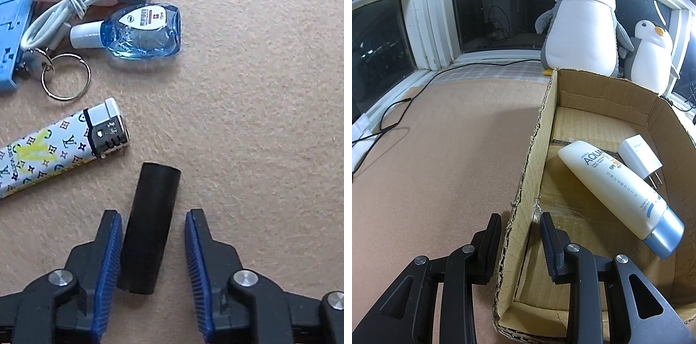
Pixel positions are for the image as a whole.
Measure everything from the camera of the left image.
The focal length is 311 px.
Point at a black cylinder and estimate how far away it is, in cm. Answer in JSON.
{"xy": [151, 222], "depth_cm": 11.6}
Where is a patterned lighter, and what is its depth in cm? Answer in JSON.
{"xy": [46, 157], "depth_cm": 13.1}
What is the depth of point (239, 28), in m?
0.151
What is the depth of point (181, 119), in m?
0.140
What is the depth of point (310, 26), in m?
0.147
